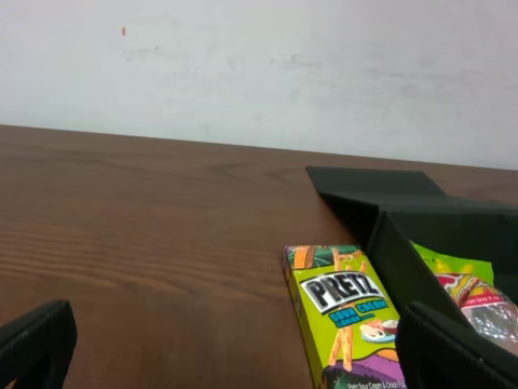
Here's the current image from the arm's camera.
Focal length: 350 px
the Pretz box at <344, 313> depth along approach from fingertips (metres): 0.13
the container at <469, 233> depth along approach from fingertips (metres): 0.22
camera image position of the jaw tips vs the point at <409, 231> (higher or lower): lower
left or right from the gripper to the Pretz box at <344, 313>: right
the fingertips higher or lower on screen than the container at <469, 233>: lower
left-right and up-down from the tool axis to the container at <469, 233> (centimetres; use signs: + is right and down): 23, 11
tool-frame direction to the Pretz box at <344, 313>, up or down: down
